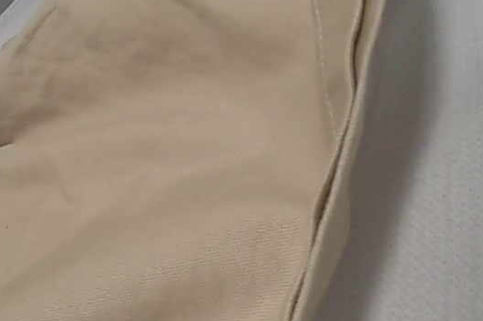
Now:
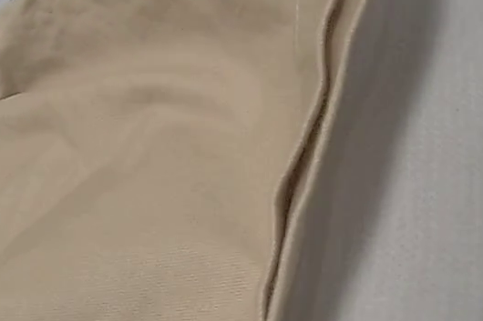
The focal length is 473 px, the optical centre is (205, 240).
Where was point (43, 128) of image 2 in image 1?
[32, 190]
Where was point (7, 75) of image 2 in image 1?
out of view
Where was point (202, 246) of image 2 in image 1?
out of view
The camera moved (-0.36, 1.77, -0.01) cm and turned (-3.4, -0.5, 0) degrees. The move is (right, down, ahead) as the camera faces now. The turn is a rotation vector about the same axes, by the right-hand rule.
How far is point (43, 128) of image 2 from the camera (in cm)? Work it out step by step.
In image 1: (32, 190)
Lens distortion: too large to triangulate
Depth ≈ 23.2 cm
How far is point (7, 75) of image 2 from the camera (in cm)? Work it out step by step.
In image 1: out of view, so can't triangulate
Depth ≈ 25.8 cm
